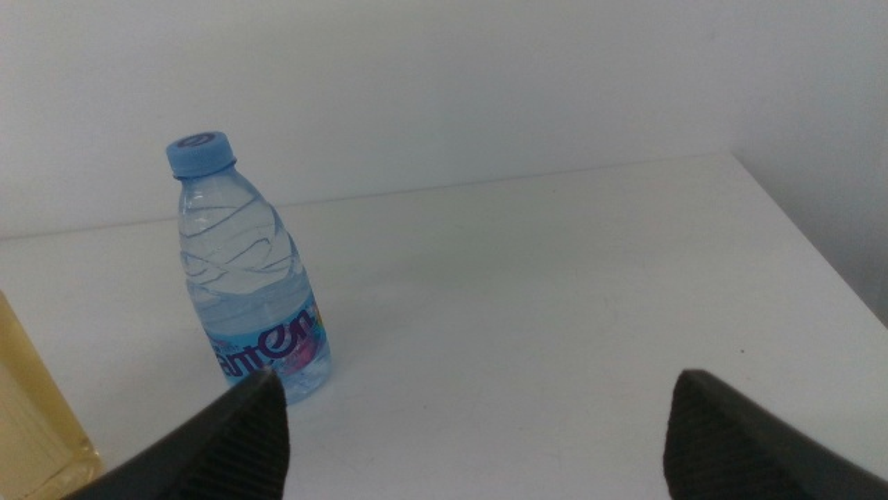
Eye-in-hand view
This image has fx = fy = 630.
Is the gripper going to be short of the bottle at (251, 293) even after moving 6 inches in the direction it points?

yes

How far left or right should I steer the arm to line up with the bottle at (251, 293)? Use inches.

4.4 inches to the left, roughly.

